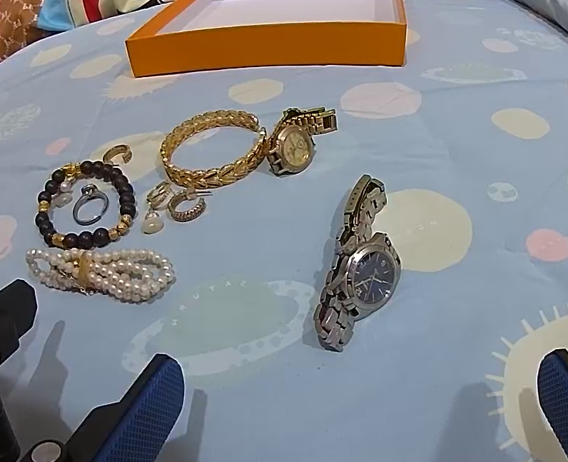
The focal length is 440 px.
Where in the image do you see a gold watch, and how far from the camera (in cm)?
(293, 141), 20.8 cm

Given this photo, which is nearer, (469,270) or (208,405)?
(208,405)

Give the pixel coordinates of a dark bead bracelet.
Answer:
[88,214]

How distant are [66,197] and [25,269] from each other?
50mm

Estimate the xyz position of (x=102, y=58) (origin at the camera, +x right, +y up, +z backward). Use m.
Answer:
(-0.176, 0.159, -0.369)

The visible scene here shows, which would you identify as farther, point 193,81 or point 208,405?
point 193,81

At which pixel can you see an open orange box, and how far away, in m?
(274, 46), 0.287 m

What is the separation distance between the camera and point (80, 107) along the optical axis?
0.990ft

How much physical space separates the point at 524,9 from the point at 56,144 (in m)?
0.461

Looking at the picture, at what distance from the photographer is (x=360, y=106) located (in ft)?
0.810

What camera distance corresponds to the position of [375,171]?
7.96 inches

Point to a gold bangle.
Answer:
[211,157]

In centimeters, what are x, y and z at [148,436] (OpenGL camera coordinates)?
(-3.3, -4.7, -9.2)

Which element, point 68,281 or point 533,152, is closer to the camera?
point 68,281

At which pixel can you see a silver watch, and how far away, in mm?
(359, 275), 145 mm

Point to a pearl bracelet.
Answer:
[99, 273]

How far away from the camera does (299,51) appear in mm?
286

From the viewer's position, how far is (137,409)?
8.8 cm

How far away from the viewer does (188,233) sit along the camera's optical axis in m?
0.189

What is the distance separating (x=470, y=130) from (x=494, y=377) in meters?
0.143

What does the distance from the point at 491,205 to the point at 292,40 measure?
18.0 centimetres

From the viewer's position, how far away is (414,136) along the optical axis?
22.0cm

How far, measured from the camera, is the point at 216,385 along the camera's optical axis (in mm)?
137
